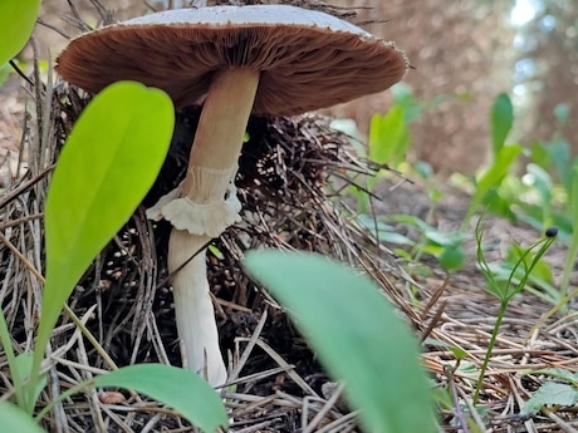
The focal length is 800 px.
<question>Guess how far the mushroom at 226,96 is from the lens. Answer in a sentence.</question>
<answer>The mushroom at 226,96 lies at roughly 24.5 centimeters from the camera.</answer>
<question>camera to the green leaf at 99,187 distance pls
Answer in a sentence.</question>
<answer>The camera is separated from the green leaf at 99,187 by 17.3 centimeters.</answer>
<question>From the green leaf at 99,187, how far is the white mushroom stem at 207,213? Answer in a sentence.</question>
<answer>Measured point to point, the green leaf at 99,187 and the white mushroom stem at 207,213 are 7.0 centimeters apart.</answer>
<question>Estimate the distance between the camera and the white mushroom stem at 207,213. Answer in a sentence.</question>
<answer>The distance from the camera to the white mushroom stem at 207,213 is 24.0 centimeters.</answer>
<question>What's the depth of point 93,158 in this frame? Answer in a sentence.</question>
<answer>Relative to the camera, point 93,158 sits at a depth of 17.2 centimeters.</answer>
